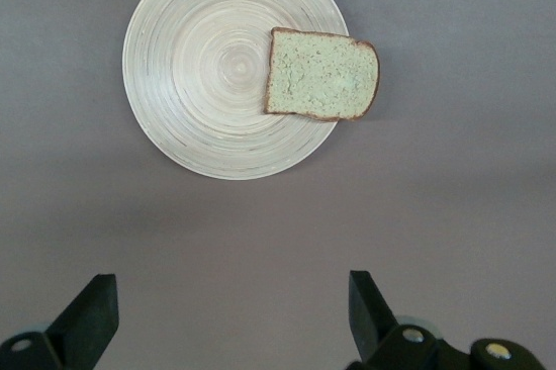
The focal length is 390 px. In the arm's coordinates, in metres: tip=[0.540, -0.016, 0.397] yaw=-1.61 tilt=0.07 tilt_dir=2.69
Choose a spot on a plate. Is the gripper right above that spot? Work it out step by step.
Plate: pixel (201, 77)
Spot straight below the gripper: (260, 133)
Gap right in the picture ≈ -0.080 m
Gap up in the picture ≈ 0.080 m
Picture right, in the arm's axes = (cos(yaw), sin(yaw)) = (cos(-1.61), sin(-1.61)) = (-0.039, -0.999)
Picture up, in the arm's axes = (-sin(yaw), cos(yaw)) = (0.999, -0.039)
Move = gap right × picture right + gap up × picture up = -0.080 × (-0.039, -0.999) + 0.080 × (0.999, -0.039) = (0.083, 0.077) m
New position = tip + move = (0.540, -0.016) + (0.083, 0.077) = (0.623, 0.061) m
Length of the move = √(0.083² + 0.077²) = 0.113 m
Lined up (within 0.02 m)? 0.113 ≥ 0.02, so no
